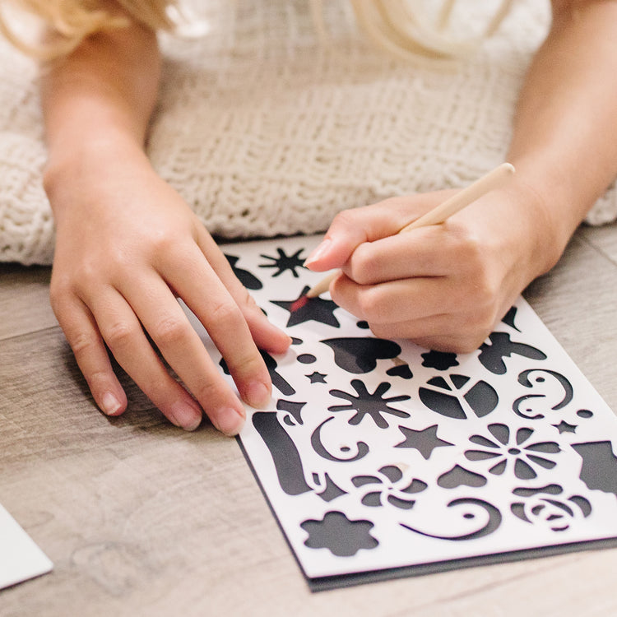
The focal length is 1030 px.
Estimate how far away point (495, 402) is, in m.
0.54
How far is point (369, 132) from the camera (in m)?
0.68
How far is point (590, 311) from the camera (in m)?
0.60
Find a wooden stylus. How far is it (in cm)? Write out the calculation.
Location: (441, 212)
Endpoints: (306, 294), (513, 166)
Apparent span = √((513 - 306)² + (294 - 166)²) = 243 px
Actual span ≈ 12.0 cm
Distance from the camera = focal length × actual span / apparent span = 1030 × 12.0 / 243 = 50.9 cm
